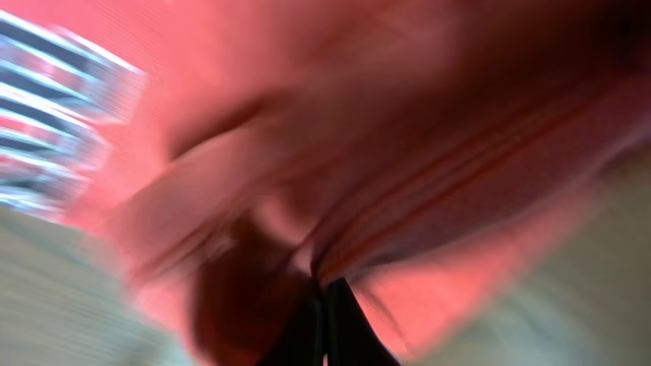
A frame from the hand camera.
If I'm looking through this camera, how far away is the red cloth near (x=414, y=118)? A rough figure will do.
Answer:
Around 11 cm.
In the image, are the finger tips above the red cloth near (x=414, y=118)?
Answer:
No.
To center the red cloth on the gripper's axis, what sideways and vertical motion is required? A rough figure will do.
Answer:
3 cm right and 4 cm up to line up with the red cloth.
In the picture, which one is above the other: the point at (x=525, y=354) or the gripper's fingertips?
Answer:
In the picture, the gripper's fingertips are above the point at (x=525, y=354).
